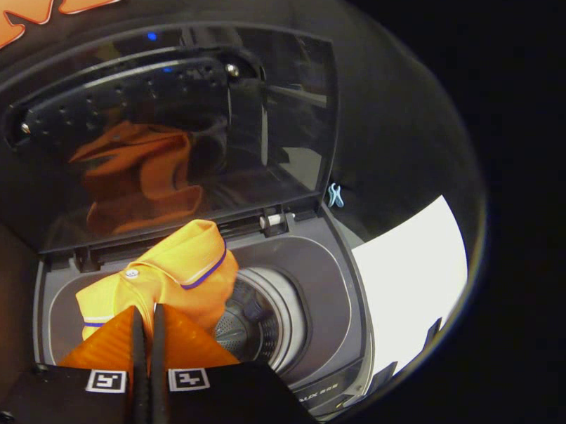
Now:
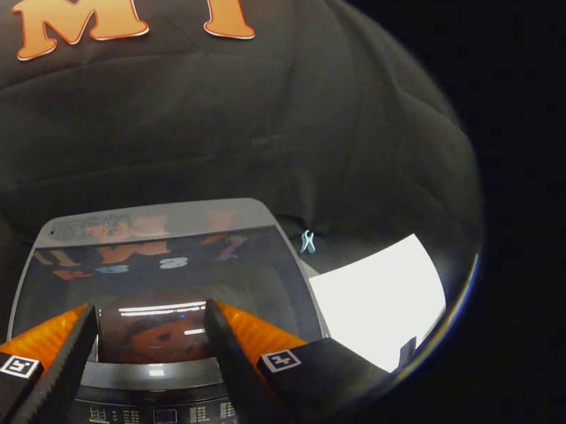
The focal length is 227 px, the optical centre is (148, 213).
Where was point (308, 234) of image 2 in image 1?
[335, 188]
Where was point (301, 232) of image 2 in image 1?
[328, 186]
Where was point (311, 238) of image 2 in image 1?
[338, 191]
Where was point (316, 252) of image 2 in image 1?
[345, 206]
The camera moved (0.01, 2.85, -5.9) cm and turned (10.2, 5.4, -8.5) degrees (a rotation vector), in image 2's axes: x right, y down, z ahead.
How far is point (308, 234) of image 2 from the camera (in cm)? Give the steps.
Same point in image 1: (335, 188)
Lens distortion: too large to triangulate
Depth by eye ≈ 105.2 cm
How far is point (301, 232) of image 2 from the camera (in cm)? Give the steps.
Same point in image 1: (328, 186)
Lens distortion: too large to triangulate
Depth by eye ≈ 105.9 cm
